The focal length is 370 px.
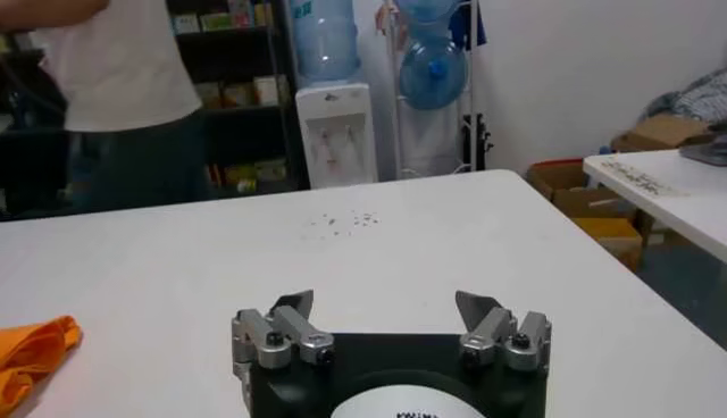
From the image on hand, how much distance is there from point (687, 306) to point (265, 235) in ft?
5.460

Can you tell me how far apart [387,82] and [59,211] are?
5.584 feet

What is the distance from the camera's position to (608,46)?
5.935ft

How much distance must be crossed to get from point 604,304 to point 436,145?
1689 mm

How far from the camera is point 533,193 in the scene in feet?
1.972

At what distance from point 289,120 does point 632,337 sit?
1.743 metres

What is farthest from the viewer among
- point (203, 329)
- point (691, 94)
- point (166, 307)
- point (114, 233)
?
point (691, 94)

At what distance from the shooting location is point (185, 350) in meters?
0.363

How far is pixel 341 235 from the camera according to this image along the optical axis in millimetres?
547

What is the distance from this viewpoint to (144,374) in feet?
1.113

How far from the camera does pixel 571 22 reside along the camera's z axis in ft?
5.785

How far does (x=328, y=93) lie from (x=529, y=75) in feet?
3.481

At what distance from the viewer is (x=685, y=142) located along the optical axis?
1610 millimetres

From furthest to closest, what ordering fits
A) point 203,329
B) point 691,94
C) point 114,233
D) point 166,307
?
point 691,94, point 114,233, point 166,307, point 203,329

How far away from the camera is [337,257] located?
1.609 feet

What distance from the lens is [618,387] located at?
10.87 inches

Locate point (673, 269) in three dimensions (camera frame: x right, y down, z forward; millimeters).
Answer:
(1333, 258, 1609)

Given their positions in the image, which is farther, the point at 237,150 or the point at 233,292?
the point at 237,150

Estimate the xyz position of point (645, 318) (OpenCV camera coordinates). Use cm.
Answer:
(25.2, 9.8, 33.5)

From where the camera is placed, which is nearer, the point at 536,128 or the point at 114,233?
the point at 114,233

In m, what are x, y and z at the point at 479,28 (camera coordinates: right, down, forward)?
(0.444, -0.719, 1.466)

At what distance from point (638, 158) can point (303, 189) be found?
4.824 feet

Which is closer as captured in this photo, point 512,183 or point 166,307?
point 166,307
